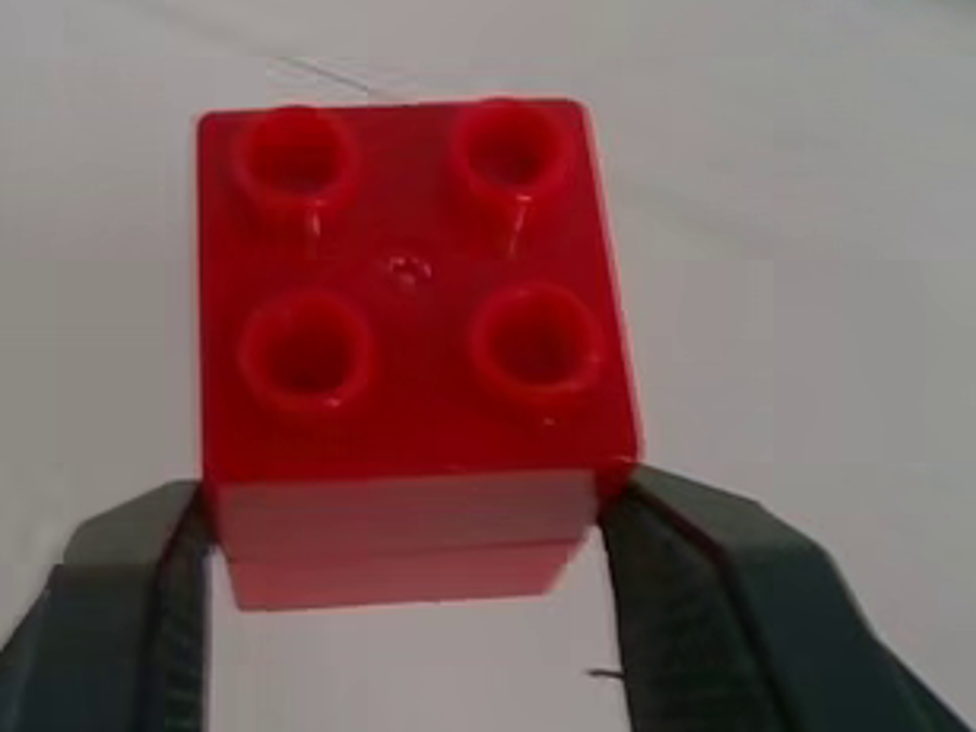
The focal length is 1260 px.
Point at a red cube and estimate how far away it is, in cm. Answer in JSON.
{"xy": [413, 346], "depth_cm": 9.1}
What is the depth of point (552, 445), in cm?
8.9
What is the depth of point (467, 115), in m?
0.095
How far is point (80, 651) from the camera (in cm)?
7.0
